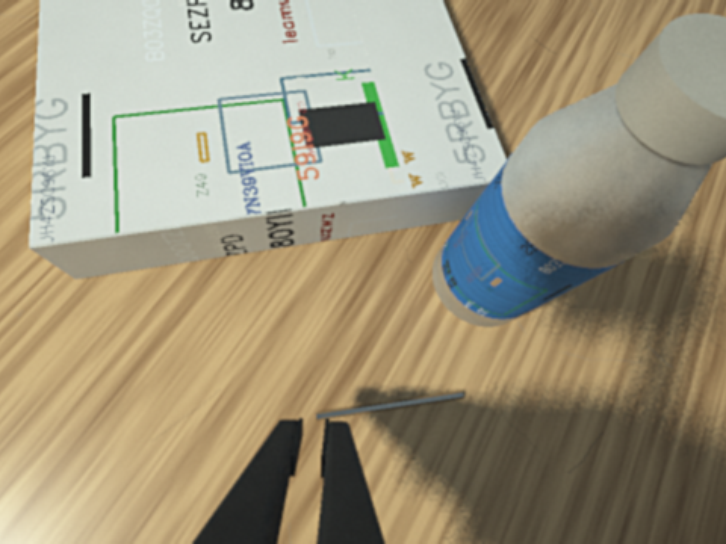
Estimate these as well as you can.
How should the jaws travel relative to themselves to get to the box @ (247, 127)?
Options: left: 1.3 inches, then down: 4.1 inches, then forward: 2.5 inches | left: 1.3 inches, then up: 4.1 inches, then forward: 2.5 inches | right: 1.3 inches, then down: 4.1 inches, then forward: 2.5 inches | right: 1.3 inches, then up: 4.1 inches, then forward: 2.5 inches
left: 1.3 inches, then up: 4.1 inches, then forward: 2.5 inches
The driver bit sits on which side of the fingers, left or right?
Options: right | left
right
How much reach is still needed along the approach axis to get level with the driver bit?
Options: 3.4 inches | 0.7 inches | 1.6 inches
1.6 inches
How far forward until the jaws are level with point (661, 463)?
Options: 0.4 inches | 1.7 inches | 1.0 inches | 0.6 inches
1.7 inches
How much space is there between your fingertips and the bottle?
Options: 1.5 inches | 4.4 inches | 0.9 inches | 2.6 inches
4.4 inches
